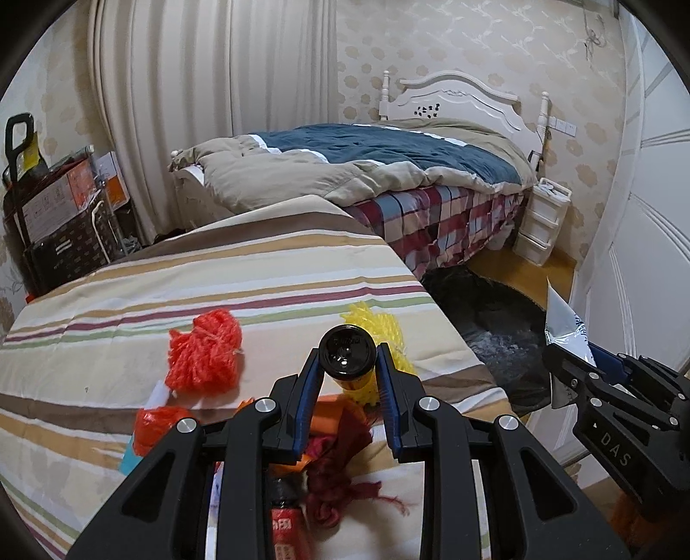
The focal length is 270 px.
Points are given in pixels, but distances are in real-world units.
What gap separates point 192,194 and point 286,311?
3.998 ft

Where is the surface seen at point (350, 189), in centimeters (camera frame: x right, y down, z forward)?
(0.8, -19.7, 49.3)

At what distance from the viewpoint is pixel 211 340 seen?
181mm

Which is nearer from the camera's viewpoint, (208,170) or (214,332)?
(214,332)

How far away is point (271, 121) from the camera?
1.80 metres

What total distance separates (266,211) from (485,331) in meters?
0.43

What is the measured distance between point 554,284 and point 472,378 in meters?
1.73

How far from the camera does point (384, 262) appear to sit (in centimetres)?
33.4

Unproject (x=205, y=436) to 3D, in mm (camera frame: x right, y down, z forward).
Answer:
(-43, 44, 62)

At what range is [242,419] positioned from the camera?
0.07 m

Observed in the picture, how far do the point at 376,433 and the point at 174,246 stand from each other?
371mm

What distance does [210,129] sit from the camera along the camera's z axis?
57.90 inches

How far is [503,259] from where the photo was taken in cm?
154.7

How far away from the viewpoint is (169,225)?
1.62m

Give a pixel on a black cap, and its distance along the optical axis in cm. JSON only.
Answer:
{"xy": [347, 351], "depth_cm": 10.5}

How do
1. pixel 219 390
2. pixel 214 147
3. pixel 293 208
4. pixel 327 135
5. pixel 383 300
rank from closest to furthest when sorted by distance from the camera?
pixel 219 390 < pixel 383 300 < pixel 293 208 < pixel 214 147 < pixel 327 135

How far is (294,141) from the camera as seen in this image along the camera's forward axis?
979 millimetres

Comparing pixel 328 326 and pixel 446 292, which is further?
pixel 446 292
